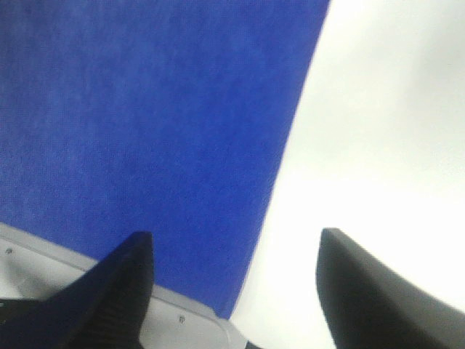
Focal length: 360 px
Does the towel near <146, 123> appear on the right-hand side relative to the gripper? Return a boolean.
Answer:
false
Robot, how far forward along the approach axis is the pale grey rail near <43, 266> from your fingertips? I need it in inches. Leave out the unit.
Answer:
6.0
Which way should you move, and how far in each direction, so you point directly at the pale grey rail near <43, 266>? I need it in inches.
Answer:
left: 5.9, down: 4.5
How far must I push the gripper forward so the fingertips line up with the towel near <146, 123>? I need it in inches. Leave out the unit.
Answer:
5.7
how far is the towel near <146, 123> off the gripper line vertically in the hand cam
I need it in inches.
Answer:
up: 0.3
